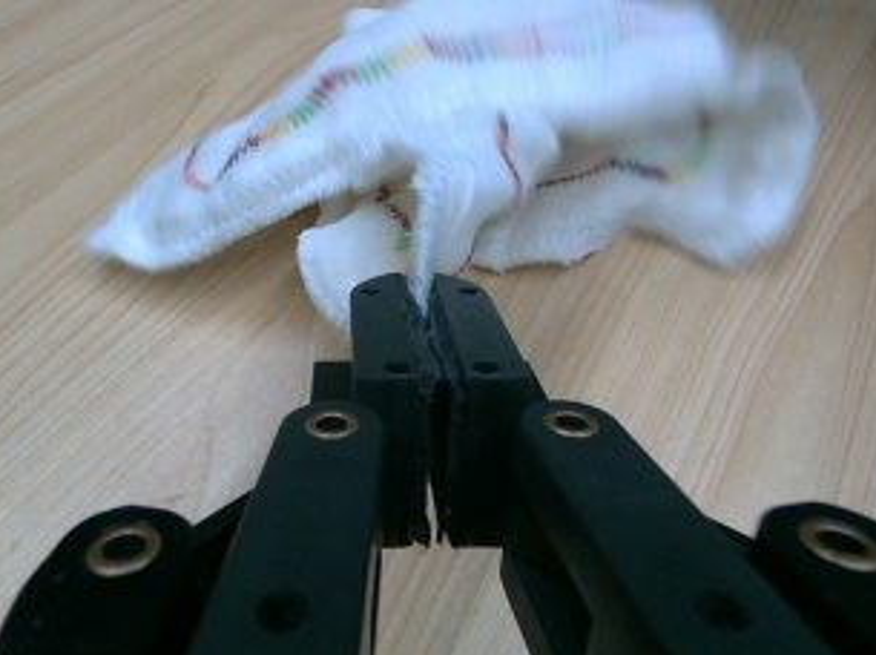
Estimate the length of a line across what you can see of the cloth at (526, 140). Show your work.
Real size ≈ 22.1 cm
Edge pixels: (121, 203), (808, 97)
Apparent size = √((808 − 121)² + (203 − 97)²) = 695 px
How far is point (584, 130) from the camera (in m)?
0.17
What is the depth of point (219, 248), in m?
0.18
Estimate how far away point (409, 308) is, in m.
0.10
